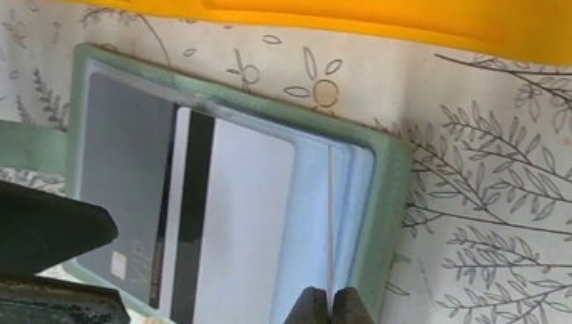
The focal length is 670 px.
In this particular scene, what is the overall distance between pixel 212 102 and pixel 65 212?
65 mm

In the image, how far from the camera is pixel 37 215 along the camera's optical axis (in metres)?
0.237

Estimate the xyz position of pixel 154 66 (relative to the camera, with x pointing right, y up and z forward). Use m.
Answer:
(-0.050, 0.036, 0.263)

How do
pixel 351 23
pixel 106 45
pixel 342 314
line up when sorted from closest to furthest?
pixel 342 314 → pixel 351 23 → pixel 106 45

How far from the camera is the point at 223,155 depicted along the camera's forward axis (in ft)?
0.783

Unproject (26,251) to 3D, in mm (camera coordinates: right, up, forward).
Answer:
(-92, -32, 241)

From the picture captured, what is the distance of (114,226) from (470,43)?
14.9 cm

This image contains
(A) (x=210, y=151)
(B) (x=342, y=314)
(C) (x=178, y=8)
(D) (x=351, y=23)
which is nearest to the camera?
(B) (x=342, y=314)

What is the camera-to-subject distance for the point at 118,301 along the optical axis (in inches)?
7.52

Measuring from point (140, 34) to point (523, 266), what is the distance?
169 mm

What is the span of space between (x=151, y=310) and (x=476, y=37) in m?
0.178

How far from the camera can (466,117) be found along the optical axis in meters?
0.195

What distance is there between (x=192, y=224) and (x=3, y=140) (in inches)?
5.15

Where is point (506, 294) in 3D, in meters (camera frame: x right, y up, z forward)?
(0.067, -0.040, 0.194)

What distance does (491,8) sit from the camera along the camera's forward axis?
14.8 centimetres

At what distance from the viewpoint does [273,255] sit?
230 millimetres

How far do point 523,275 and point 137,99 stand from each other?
16.0cm

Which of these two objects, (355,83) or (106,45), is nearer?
(355,83)

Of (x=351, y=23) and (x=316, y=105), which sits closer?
(x=351, y=23)

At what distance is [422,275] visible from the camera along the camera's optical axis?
0.209m

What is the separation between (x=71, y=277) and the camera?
0.300 m

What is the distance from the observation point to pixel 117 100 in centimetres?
27.5

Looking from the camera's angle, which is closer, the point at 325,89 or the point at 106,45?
the point at 325,89
